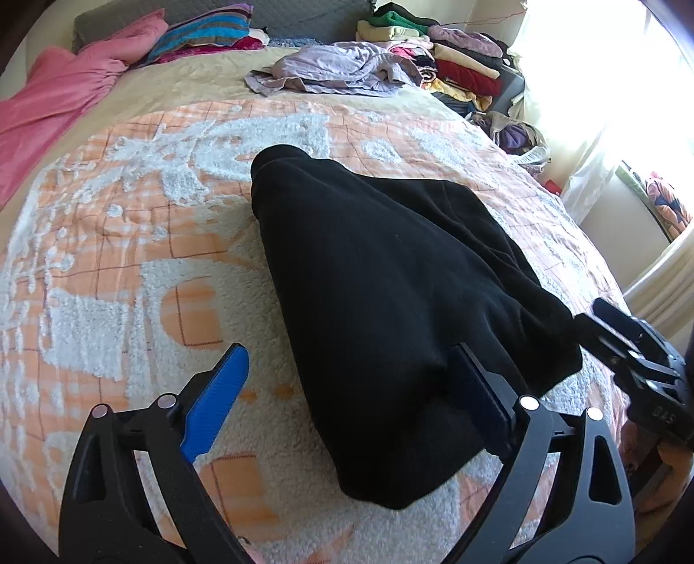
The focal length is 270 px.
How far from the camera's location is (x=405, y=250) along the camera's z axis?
0.156 m

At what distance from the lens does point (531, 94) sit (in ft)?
3.769

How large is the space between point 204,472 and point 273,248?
0.462 ft

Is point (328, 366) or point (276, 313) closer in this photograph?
point (328, 366)

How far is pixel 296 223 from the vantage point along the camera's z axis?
0.148 m

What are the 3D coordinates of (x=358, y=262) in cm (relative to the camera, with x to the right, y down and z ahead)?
(0.6, -0.7, 13.7)

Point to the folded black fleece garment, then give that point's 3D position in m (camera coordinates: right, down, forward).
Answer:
(391, 282), at (0.023, 0.003, 0.136)

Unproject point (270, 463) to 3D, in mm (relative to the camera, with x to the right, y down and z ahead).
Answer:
(-43, 104, 119)

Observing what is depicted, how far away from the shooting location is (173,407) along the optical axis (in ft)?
0.200

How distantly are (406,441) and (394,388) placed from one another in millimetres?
24

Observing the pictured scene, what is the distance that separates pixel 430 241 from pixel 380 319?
7.6 cm

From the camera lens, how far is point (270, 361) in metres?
0.158

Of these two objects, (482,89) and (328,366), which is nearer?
(328,366)

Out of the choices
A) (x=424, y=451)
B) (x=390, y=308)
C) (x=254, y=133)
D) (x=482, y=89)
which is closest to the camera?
(x=424, y=451)

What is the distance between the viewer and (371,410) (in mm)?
99

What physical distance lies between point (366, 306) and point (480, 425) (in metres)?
0.072

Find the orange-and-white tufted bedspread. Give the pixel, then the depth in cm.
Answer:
(130, 243), 18.1 cm

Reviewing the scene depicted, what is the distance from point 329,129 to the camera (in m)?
0.363

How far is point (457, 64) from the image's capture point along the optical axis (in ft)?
3.712
